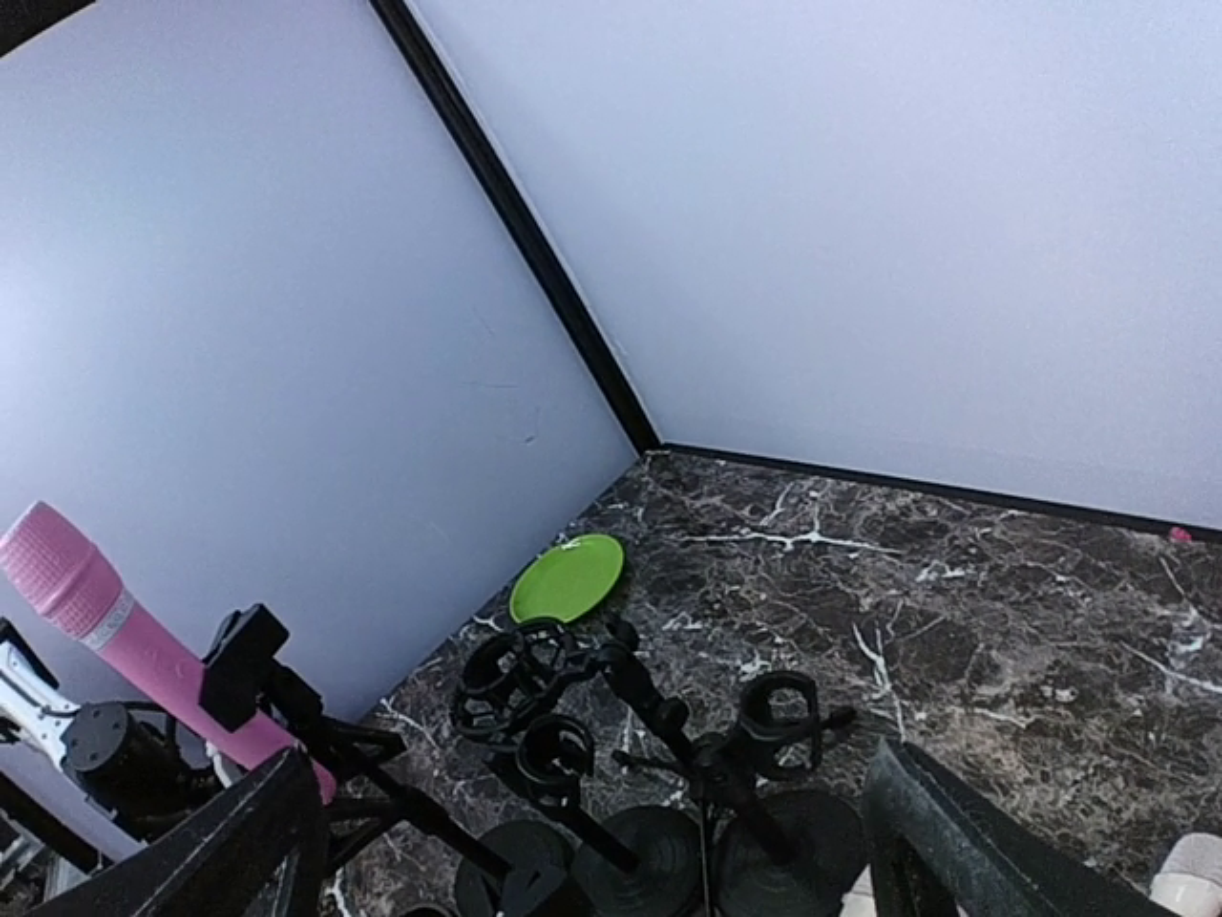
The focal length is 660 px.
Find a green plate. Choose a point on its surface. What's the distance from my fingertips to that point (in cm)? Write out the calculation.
Where the fingertips would meet: at (595, 792), depth ≈ 9.4 cm
Green plate: at (562, 587), depth ≈ 76.1 cm
Forward = object depth − fingertip depth = 76.1 − 9.4 = 66.7 cm
Right of the fingertips ≈ -3.7 cm
Down from the fingertips ≈ 9.8 cm
Total distance = √(forward² + right² + down²) = √(66.7² + (-3.7)² + 9.8²) = 67.5 cm
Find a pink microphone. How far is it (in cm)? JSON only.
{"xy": [58, 568], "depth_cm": 22.9}
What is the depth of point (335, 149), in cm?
70.5
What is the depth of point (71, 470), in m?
0.58
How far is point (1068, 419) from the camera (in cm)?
44.6
